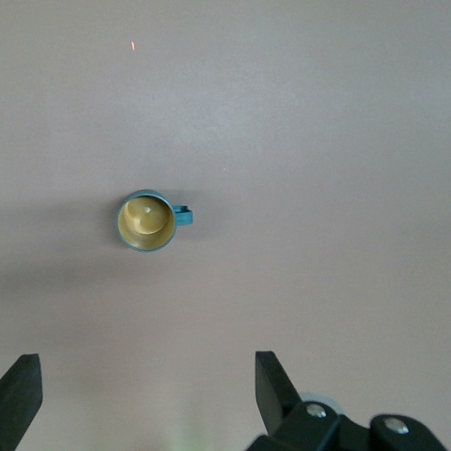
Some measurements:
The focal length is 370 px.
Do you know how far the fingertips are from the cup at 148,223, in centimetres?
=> 42.9
